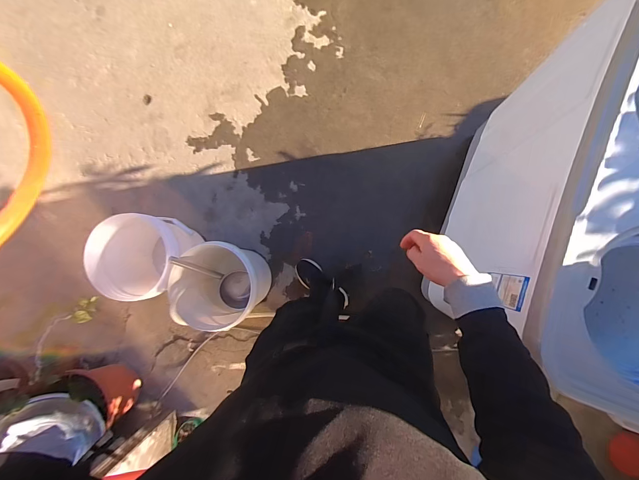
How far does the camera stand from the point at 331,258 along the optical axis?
137.7 centimetres

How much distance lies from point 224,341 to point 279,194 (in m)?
0.718

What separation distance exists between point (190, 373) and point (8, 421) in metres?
0.594

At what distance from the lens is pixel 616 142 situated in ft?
1.570

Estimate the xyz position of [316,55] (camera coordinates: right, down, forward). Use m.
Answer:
(-0.014, -0.866, 1.448)

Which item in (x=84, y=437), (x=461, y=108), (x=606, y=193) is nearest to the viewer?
(x=606, y=193)

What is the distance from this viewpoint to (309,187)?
4.617 feet

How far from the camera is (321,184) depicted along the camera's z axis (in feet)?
4.584

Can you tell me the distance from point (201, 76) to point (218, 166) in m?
0.448

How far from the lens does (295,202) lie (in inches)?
55.91

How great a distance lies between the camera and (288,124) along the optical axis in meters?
1.437

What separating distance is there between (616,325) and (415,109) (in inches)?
42.44

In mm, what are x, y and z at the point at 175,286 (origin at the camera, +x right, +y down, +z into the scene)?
(-528, 171, 1129)

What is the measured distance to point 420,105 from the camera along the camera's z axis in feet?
4.591

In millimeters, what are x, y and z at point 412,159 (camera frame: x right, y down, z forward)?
(411, -355, 1364)

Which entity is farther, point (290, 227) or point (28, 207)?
point (290, 227)

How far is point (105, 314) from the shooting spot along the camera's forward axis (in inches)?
53.58

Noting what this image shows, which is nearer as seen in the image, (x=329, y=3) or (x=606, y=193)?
(x=606, y=193)

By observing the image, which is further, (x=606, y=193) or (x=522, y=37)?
(x=522, y=37)

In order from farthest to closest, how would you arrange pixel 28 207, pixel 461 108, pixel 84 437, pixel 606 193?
pixel 461 108
pixel 84 437
pixel 606 193
pixel 28 207

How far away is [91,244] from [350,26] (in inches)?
56.46

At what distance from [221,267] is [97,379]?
0.602 meters

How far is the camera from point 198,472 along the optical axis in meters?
0.218
